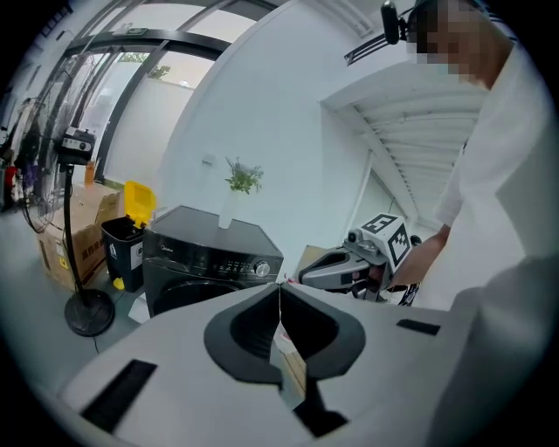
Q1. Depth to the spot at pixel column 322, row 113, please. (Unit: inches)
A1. around 47.7 inches

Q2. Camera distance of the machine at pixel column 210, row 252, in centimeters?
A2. around 44.8 centimeters

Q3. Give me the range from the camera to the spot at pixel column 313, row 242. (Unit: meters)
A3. around 1.675 meters

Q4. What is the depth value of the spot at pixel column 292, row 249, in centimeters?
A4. around 157.5 centimeters

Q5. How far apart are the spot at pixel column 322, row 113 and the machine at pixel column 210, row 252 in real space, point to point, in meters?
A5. around 1.734 meters

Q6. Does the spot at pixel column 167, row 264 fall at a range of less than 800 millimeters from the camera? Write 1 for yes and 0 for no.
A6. 1

